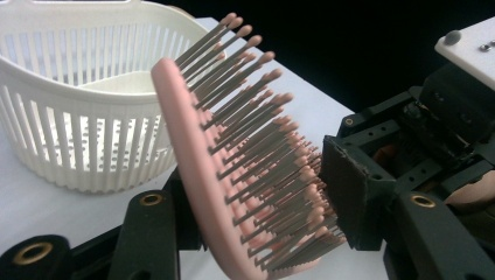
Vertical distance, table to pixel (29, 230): 0.0 in
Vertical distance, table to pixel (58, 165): 1.3 in
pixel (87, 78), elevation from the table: 1.4 in
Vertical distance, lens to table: 7.7 in
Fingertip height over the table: 4.8 in
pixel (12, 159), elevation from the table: 0.0 in
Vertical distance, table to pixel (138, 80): 1.0 in
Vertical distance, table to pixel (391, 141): 4.8 in
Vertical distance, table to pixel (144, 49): 2.2 in
